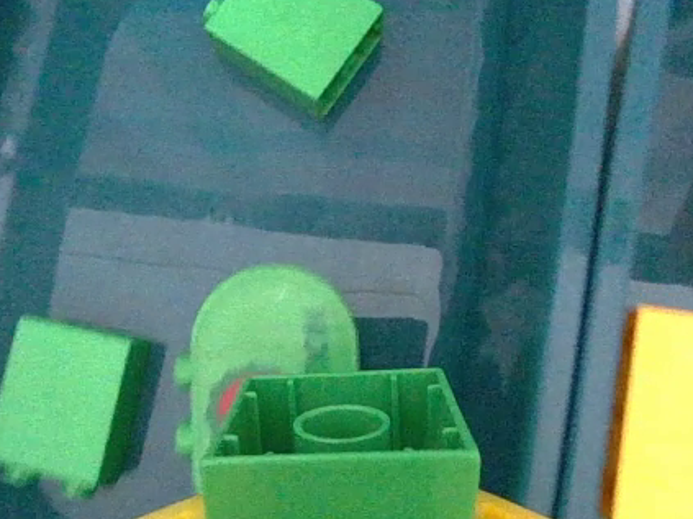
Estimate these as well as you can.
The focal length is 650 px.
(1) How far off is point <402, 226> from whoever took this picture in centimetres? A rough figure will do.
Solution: 18 cm.
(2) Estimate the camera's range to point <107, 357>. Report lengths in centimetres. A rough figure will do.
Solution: 16 cm.
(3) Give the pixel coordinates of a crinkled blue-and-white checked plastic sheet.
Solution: Crinkled blue-and-white checked plastic sheet not visible.
